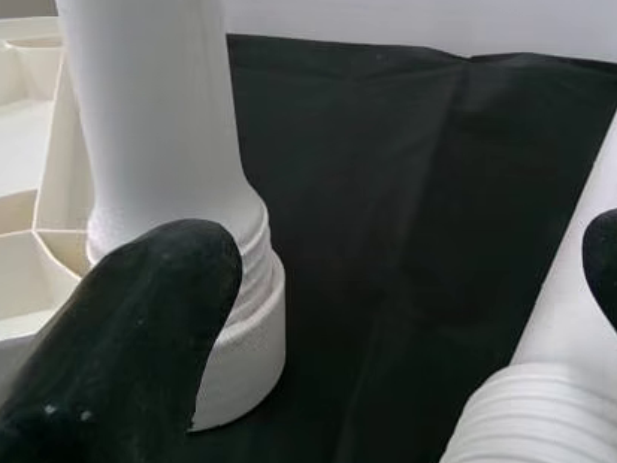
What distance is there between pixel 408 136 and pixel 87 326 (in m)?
0.281

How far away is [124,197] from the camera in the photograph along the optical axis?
166 millimetres

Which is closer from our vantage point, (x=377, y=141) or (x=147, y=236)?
(x=147, y=236)

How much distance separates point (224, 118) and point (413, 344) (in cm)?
10.0

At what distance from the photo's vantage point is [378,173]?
300mm

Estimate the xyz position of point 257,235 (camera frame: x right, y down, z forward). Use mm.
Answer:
(-15, 1, 184)

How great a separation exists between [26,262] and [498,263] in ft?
0.557

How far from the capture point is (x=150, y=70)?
14.6cm

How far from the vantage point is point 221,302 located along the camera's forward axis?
0.097 metres

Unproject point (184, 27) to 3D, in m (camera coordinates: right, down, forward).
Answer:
(-0.030, -0.049, 0.146)

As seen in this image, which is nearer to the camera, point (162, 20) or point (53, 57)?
point (162, 20)

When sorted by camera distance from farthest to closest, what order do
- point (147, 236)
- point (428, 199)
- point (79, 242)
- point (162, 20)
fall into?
point (428, 199)
point (79, 242)
point (162, 20)
point (147, 236)

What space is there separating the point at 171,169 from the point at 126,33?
3.6 centimetres

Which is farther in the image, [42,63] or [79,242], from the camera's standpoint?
[42,63]

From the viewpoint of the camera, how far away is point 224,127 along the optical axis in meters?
0.168

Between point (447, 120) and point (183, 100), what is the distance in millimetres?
226

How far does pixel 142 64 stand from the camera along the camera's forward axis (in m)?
0.145

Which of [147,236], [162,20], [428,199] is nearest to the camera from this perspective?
[147,236]

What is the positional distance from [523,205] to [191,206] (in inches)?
6.58

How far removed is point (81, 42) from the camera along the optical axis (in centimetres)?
14.6

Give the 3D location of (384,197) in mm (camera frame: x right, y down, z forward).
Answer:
(36, -16, 282)

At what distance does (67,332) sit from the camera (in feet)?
0.225

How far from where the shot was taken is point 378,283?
23.5cm
